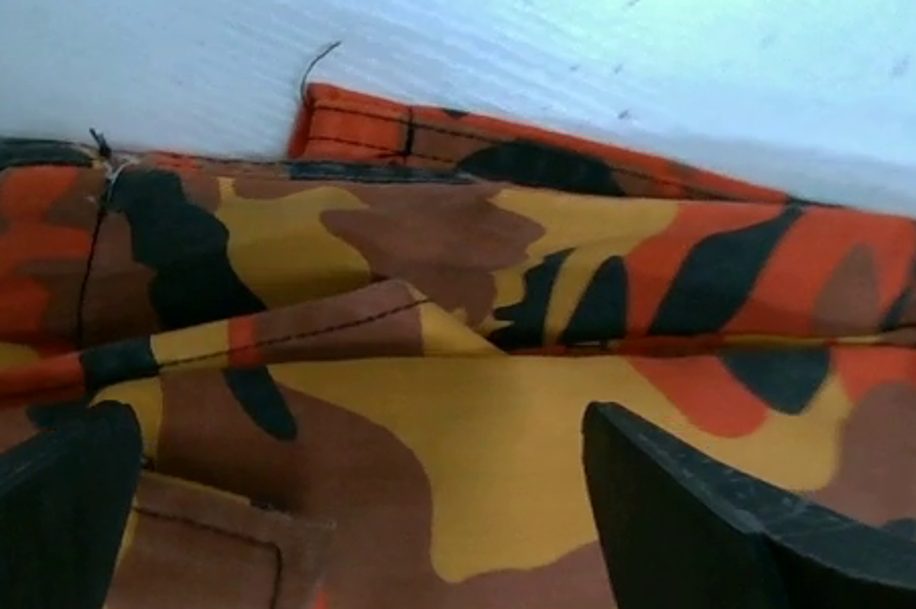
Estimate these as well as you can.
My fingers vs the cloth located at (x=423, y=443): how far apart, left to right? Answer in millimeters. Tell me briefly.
Just about 14 mm to the right.
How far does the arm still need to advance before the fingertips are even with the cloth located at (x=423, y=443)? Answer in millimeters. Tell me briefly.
9 mm.
